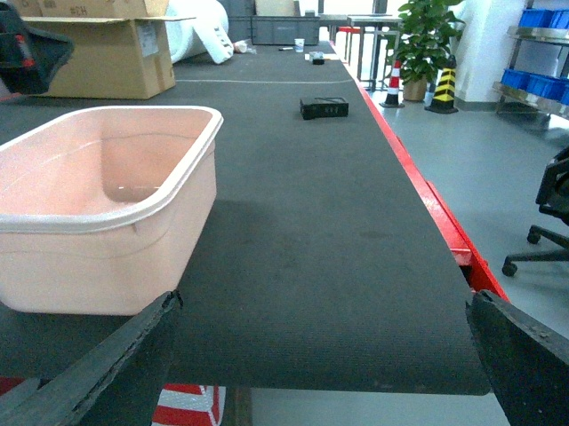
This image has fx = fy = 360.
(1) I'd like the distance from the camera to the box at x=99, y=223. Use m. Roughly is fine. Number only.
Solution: 0.27
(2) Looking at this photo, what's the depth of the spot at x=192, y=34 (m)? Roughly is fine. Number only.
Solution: 1.87
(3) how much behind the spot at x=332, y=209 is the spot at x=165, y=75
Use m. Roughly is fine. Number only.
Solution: 0.78
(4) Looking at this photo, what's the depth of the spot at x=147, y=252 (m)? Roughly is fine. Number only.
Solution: 0.33
